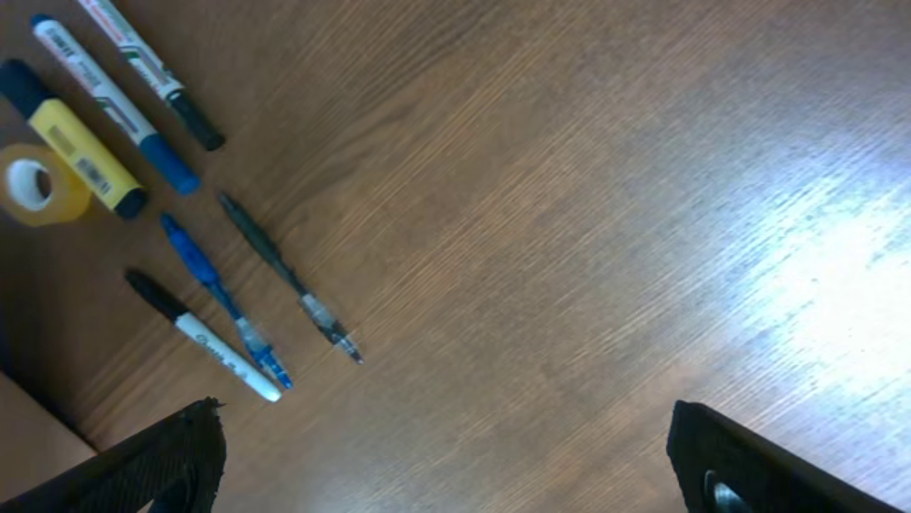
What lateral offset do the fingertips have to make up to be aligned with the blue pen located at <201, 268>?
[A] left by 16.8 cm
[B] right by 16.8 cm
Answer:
A
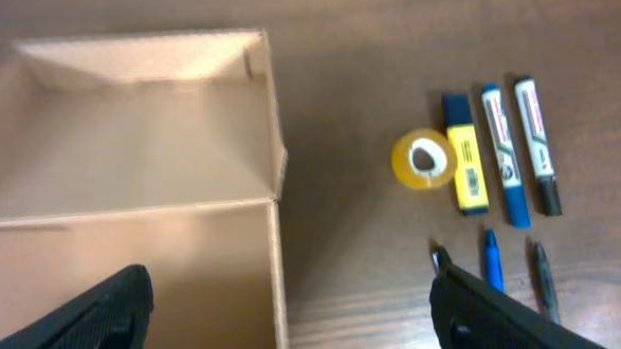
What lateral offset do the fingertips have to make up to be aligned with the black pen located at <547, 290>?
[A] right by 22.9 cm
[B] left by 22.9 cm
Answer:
A
